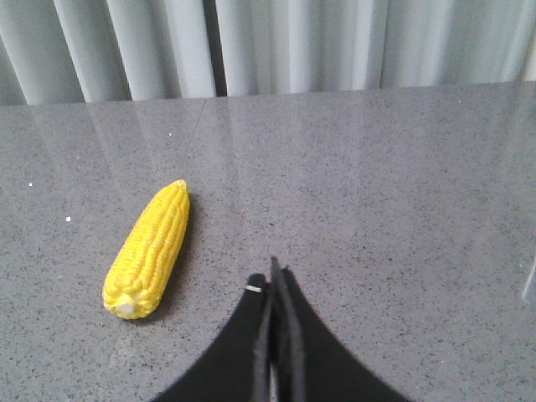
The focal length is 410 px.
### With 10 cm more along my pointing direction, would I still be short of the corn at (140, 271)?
Yes

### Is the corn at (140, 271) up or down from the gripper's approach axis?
Down

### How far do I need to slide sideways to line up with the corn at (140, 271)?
Left 10.6 cm

